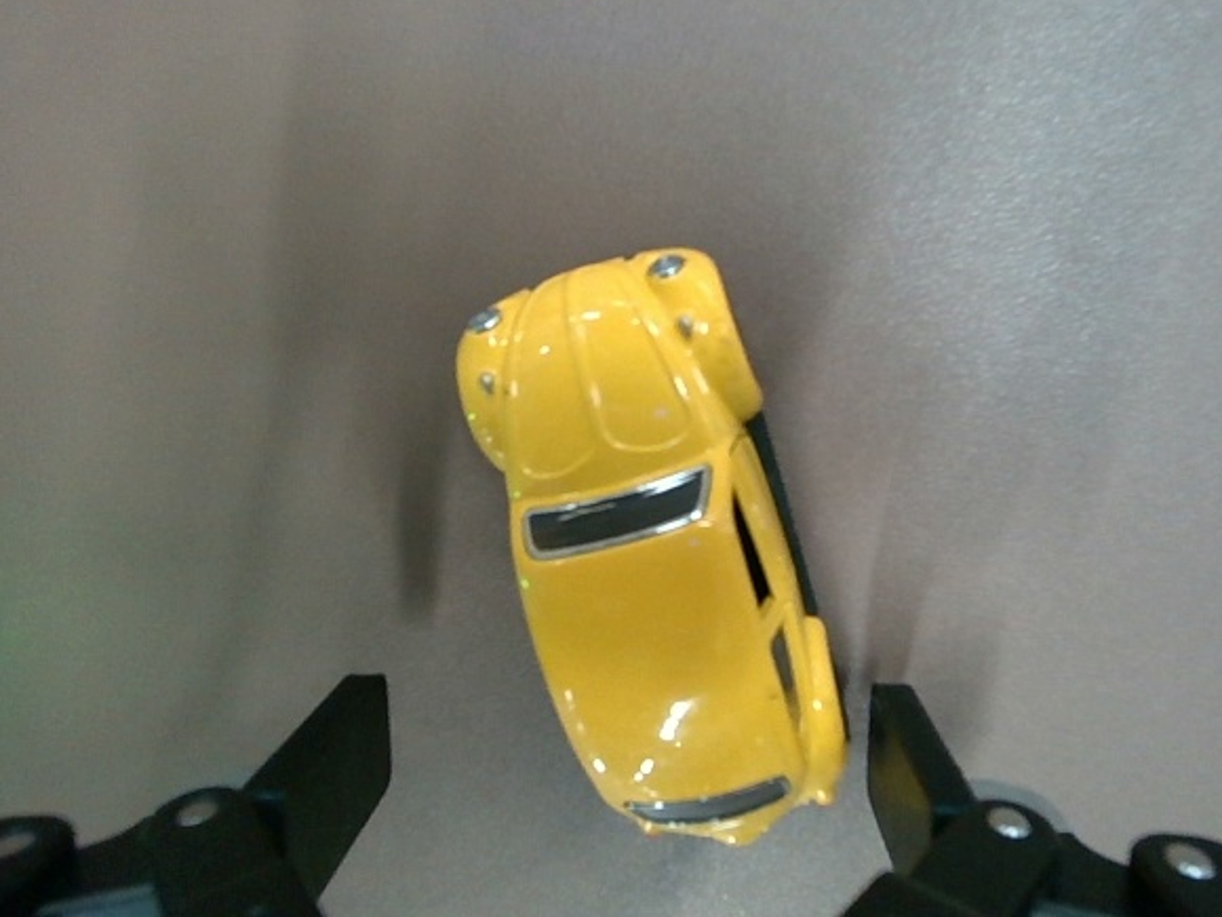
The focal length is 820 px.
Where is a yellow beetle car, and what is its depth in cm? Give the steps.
Position in the image: (612, 395)
Edge pixels: (573, 270), (743, 842)
Apparent size = √((743 − 573)² + (842 − 270)²) = 597 px
True size ≈ 9.9 cm
Distance = focal length × true size / apparent size = 820 × 9.9 / 597 = 13.6 cm
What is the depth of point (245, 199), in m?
0.153
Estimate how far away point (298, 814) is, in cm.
11.6
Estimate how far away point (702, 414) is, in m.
0.127
